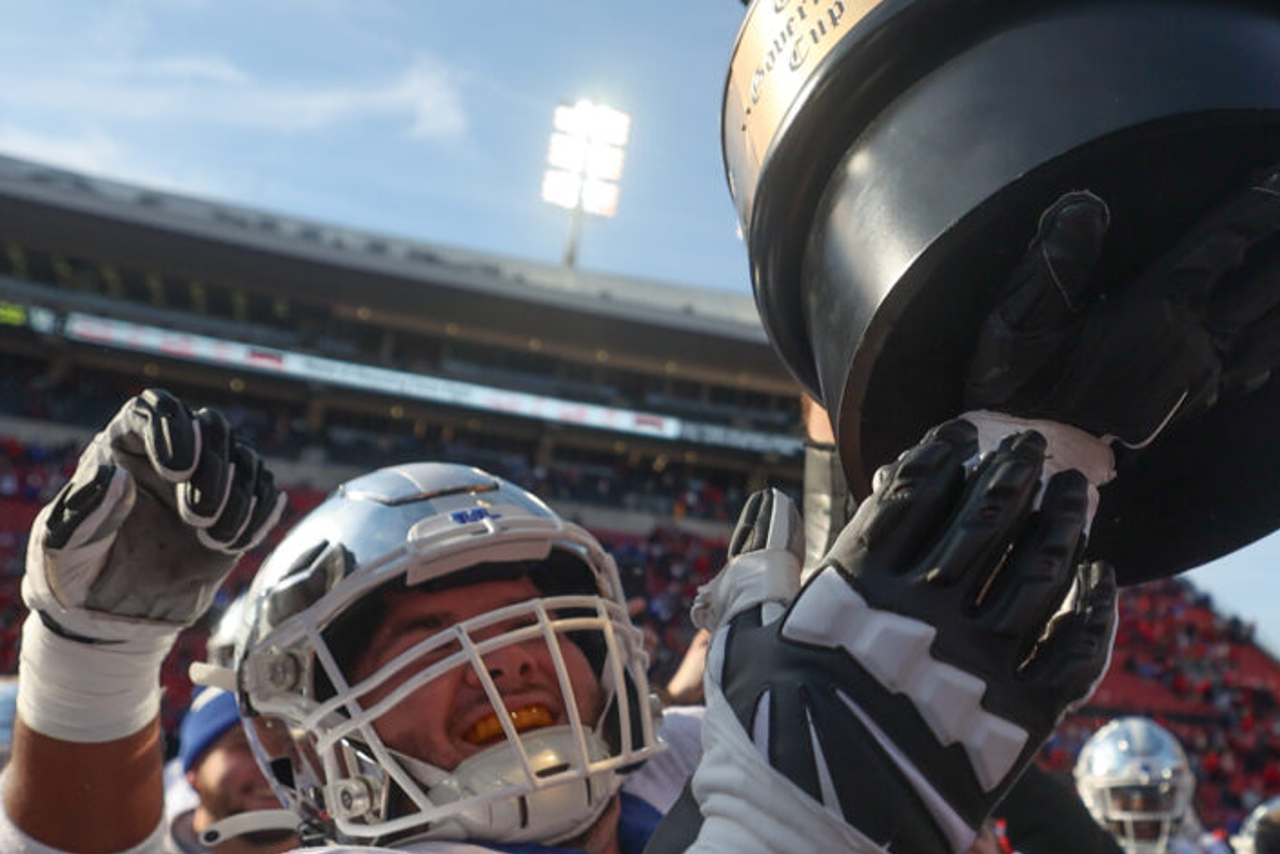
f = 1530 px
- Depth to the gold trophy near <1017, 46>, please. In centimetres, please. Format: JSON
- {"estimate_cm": 76.5}
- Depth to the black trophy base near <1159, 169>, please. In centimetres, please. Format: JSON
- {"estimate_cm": 74.4}
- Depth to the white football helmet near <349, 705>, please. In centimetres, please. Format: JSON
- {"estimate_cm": 112.9}
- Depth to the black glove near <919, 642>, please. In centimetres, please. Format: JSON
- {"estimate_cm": 65.1}
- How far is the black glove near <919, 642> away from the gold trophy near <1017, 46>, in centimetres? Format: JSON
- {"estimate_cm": 30.9}
